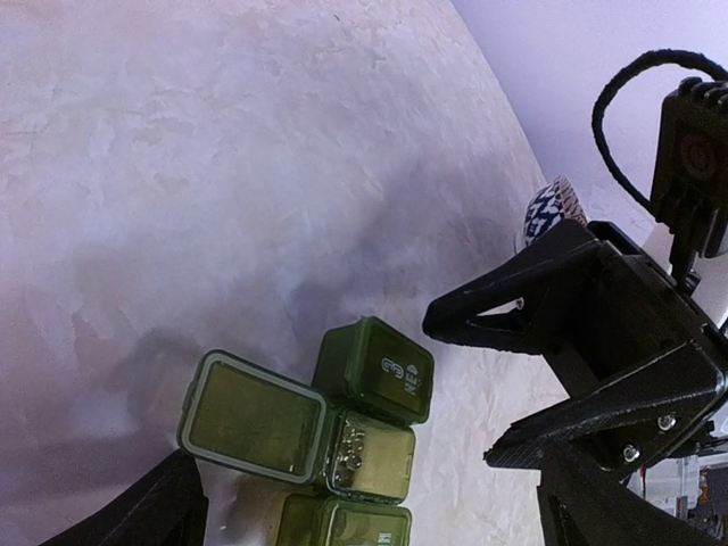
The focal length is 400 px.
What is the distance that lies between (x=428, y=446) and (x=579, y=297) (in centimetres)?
9.6

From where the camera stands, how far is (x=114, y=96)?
4.17 inches

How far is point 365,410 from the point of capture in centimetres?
12.2

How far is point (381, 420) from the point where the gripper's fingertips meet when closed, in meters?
0.032

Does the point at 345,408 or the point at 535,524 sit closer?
the point at 345,408

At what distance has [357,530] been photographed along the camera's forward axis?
101 mm

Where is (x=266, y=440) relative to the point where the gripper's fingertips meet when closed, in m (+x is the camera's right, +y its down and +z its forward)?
(-0.028, -0.006, 0.004)

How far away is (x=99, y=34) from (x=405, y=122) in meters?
0.184

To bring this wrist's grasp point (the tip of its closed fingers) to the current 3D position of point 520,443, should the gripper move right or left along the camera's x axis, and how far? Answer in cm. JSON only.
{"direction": "right", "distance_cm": 4.2}

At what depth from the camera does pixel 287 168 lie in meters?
0.157

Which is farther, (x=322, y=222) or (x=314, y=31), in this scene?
(x=314, y=31)

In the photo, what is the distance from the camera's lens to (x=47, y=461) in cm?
6.9

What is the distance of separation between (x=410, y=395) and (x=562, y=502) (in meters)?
0.065

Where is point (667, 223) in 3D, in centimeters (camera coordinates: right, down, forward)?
(10.2, -1.7, 10.8)

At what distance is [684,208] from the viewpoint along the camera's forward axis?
3.93 inches

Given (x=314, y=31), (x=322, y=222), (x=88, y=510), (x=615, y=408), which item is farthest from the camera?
(x=314, y=31)

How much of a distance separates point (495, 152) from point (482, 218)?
0.376ft

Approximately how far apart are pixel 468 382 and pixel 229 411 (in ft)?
0.497

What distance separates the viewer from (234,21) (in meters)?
0.155

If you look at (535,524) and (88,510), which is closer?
(88,510)

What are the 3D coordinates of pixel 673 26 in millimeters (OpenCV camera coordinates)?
(432, -345, 368)

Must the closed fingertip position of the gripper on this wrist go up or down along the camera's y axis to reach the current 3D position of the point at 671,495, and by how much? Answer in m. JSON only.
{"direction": "down", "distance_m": 0.398}

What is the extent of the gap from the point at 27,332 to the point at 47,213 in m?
0.033

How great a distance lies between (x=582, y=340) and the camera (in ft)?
0.518

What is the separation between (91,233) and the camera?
0.094m

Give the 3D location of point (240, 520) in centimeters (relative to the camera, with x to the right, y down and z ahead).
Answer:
(-3.8, 7.4, 10.1)

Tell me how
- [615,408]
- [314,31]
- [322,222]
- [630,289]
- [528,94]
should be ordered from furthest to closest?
[528,94]
[314,31]
[322,222]
[630,289]
[615,408]
